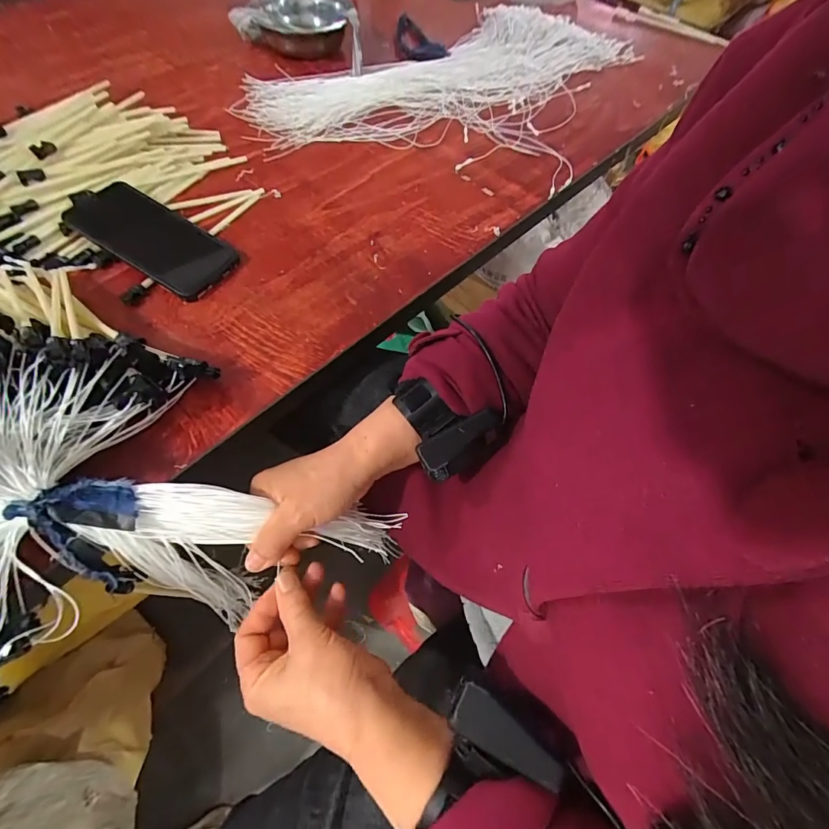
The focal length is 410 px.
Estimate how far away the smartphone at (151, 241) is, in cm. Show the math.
Edges: (82, 194), (220, 281)
Real span across the line of sight ≈ 16.9 cm
Span in the image = √((220 - 82)² + (281 - 194)²) = 163 px
Depth = focal length × real span / span in the image = 410 × 16.9 / 163 = 42.5 cm
